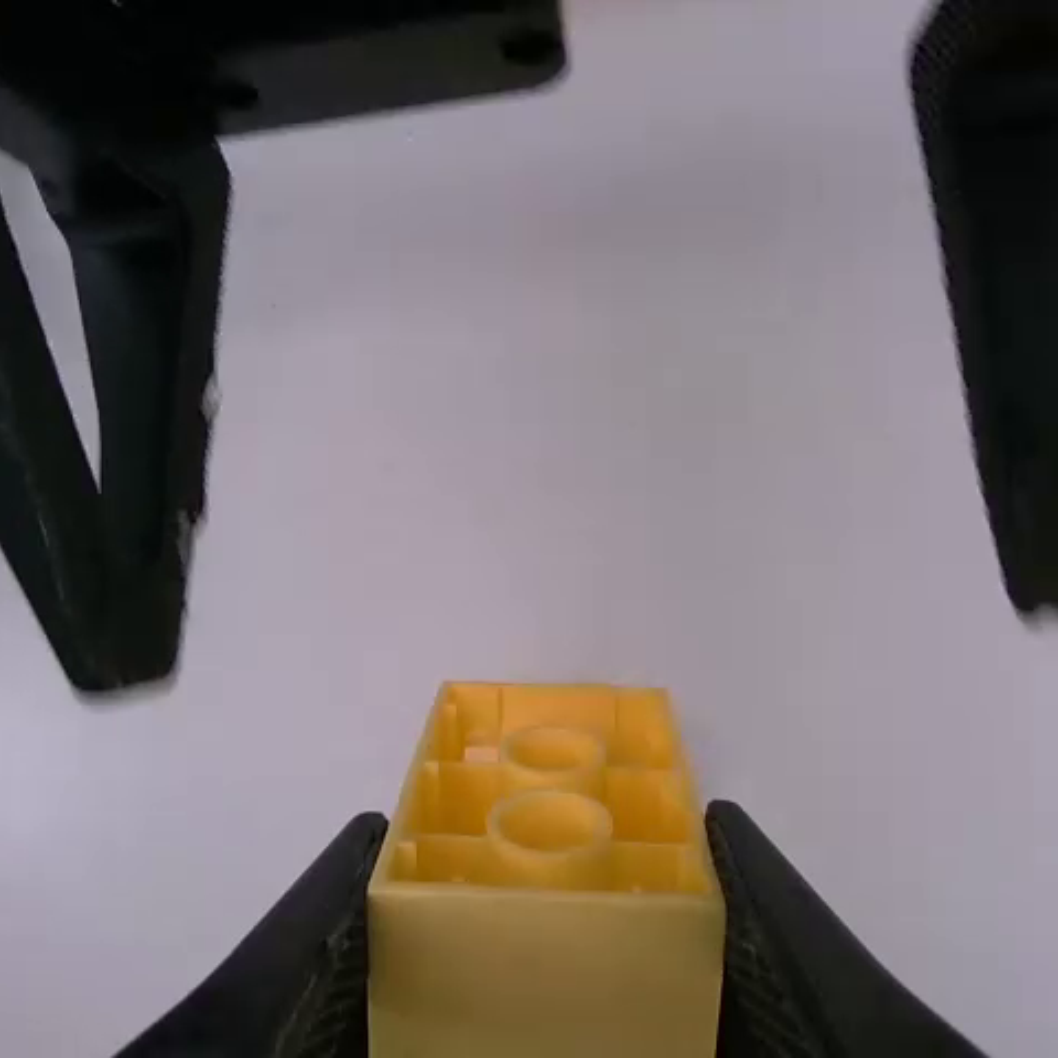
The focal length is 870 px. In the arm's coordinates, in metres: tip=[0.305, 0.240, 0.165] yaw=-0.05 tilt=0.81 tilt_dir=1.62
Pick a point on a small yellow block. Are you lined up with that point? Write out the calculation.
Small yellow block: pixel (547, 968)
Going straight down, the gripper lands at: (549, 856)
Offset right in the image ≈ 0.001 m
Offset up in the image ≈ -0.009 m
Image right, in the arm's axes = (cos(yaw), sin(yaw)) = (cos(-0.05), sin(-0.05)) = (0.999, -0.050)
Image up, in the arm's axes = (-sin(yaw), cos(yaw)) = (0.050, 0.999)
Move = offset right * image right + offset up * image up = 0.001 * (0.999, -0.050) + (-0.009) * (0.050, 0.999) = (0.001, -0.009) m
New position = tip + move = (0.305, 0.240) + (0.001, -0.009) = (0.306, 0.231) m
Length of the move = sqrt(0.001^2 + (-0.009)^2) = 0.009 m
Lined up (within 0.02 m)? 0.009 < 0.02, so yes
